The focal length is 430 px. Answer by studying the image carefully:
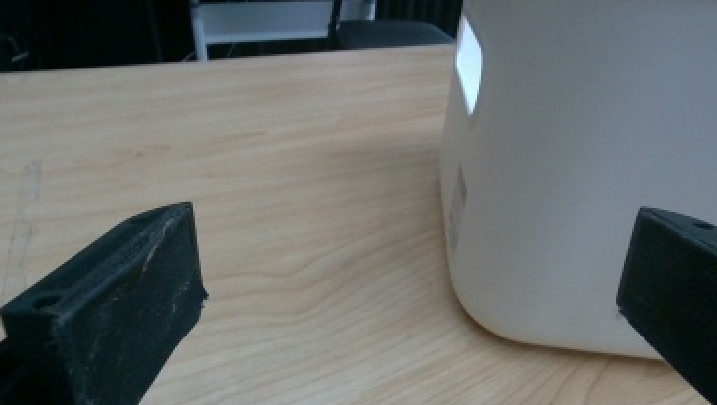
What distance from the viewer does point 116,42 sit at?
155.4cm

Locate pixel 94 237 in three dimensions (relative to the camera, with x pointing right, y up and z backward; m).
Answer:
(-0.141, -0.019, -0.233)

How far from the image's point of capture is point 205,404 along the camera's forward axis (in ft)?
0.524

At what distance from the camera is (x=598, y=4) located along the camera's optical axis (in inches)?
4.31

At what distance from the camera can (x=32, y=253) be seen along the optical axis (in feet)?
0.723

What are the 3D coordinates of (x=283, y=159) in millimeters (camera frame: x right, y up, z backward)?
(-54, 31, -313)

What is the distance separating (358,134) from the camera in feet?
1.166

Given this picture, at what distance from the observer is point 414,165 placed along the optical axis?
0.317 m

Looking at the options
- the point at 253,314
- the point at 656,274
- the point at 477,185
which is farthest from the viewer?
the point at 253,314

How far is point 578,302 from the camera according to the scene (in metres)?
0.167

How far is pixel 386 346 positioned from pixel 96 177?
21.8 cm

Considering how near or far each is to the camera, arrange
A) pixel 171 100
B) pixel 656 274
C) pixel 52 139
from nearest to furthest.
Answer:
pixel 656 274 < pixel 52 139 < pixel 171 100

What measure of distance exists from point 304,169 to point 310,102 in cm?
12.5

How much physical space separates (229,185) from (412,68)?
30.8 cm

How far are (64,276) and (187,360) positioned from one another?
0.127 m

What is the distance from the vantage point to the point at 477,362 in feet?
0.594

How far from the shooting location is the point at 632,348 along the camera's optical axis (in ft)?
0.575

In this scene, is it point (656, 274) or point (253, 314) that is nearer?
point (656, 274)

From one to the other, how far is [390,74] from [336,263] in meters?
0.315

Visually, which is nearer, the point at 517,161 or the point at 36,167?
the point at 517,161

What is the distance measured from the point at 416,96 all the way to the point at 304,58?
0.524ft

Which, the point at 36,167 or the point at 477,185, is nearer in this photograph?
the point at 477,185

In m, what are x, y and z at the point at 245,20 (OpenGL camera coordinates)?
(-0.477, 0.767, -1.836)
